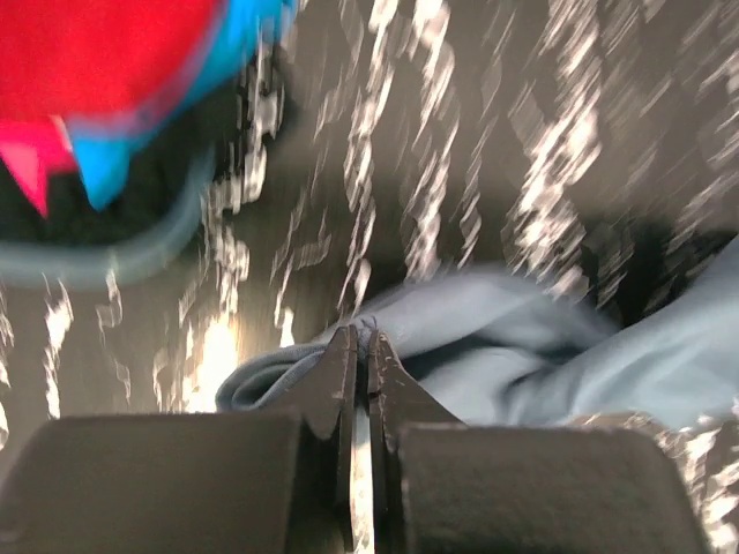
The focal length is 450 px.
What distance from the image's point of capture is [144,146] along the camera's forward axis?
0.896ft

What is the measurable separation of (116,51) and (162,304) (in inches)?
7.31

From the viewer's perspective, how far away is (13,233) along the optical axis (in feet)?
0.911

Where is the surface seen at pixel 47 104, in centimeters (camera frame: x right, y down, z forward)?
(-18.6, -10.2, 25.5)

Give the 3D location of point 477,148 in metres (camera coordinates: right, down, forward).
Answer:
(0.091, -0.114, 0.383)

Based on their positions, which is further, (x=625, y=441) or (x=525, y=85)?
(x=525, y=85)

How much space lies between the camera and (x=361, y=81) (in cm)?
37.2

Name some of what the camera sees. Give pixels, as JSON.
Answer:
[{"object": "grey-blue cloth", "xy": [519, 346]}]

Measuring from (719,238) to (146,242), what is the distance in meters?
0.480

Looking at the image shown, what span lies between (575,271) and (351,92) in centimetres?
24.6

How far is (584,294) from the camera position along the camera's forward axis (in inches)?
15.52

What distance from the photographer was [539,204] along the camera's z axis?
1.279 feet

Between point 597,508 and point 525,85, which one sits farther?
point 525,85

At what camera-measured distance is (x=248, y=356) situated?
0.362 metres

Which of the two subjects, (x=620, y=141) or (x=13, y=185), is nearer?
(x=13, y=185)

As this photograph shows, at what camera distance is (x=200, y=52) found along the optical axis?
25.0 centimetres

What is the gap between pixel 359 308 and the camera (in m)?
0.372

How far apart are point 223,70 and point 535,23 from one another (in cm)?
27.8
